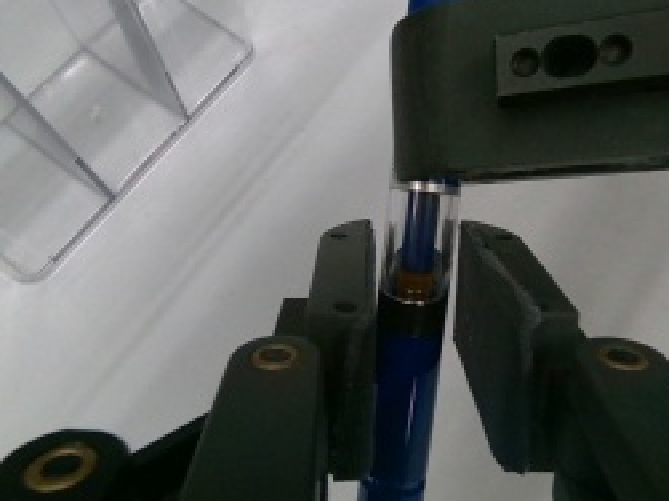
Question: Could you estimate how far the blue pen at (406, 385) is from the camera? Answer in a sentence.
Answer: The camera is 9.4cm from the blue pen at (406, 385).

Question: The surface at (606, 449) is how far from the camera? Tell me briefly.
Answer: Roughly 5.9cm.

Question: From the camera's point of view, which is nearer: the surface at (118, 347) or the surface at (611, 499)? Tell me briefly.
Answer: The surface at (611, 499), by the look of it.

Question: Give the depth of the surface at (35, 27) relative to the camera. Answer in a sentence.
Answer: I'd say 14.8cm.

